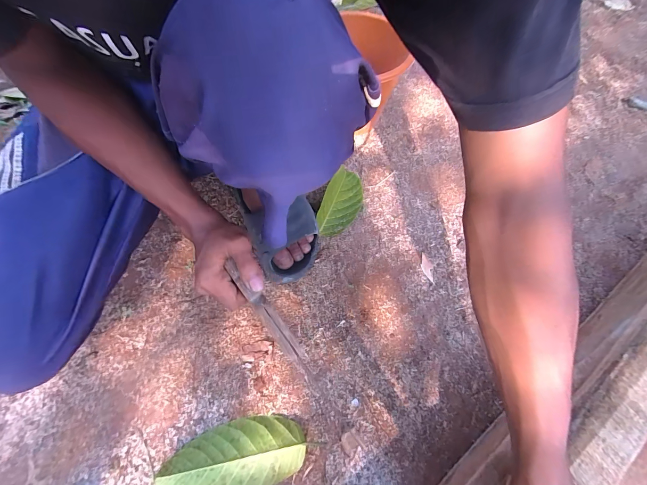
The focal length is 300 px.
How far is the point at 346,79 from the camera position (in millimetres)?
168

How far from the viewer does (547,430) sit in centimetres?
24.5

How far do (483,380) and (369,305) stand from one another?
191mm

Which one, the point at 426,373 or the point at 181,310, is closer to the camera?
the point at 426,373

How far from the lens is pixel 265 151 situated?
0.589 ft

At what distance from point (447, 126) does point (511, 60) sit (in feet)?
1.888

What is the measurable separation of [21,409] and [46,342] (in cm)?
17.6

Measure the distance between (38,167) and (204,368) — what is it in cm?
32.3

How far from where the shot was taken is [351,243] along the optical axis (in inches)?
22.01

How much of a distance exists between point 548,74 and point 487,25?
0.049 metres

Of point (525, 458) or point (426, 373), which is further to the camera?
point (426, 373)

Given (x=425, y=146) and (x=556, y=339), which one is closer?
(x=556, y=339)

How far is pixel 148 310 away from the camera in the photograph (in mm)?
492

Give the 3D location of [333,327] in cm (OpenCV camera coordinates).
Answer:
(1.5, 13.3, 47.8)

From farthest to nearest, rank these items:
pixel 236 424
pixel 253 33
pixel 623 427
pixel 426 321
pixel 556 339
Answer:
pixel 426 321
pixel 236 424
pixel 623 427
pixel 556 339
pixel 253 33

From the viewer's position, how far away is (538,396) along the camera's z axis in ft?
0.807

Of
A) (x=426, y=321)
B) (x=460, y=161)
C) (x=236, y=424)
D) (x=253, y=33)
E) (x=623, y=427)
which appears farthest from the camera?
(x=460, y=161)

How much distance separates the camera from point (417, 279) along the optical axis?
52.3 cm

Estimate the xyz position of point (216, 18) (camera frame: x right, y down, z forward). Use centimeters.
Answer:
(-5.3, -11.1, 15.0)

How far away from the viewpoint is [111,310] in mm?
487

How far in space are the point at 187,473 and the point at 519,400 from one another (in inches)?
14.63

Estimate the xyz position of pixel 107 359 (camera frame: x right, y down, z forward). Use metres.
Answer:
(-0.316, 0.172, 0.452)

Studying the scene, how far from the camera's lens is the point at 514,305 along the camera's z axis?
0.246 metres
